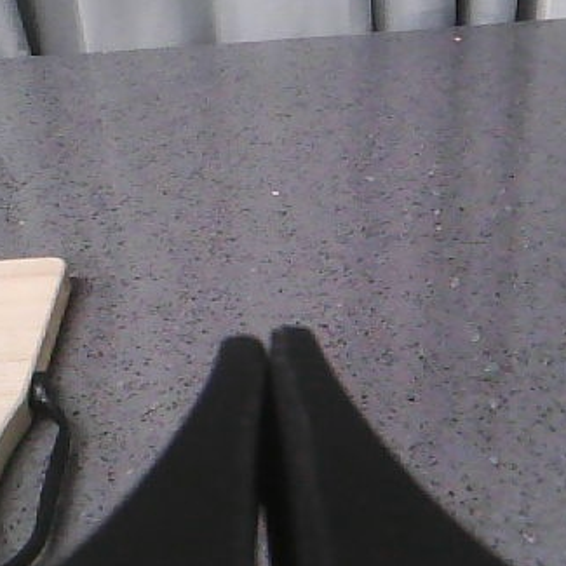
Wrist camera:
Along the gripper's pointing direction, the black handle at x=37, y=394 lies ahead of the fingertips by 8.6 in.
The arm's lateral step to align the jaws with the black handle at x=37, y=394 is 4.0 in to the left.
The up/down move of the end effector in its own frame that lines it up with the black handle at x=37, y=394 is 6.1 in down.
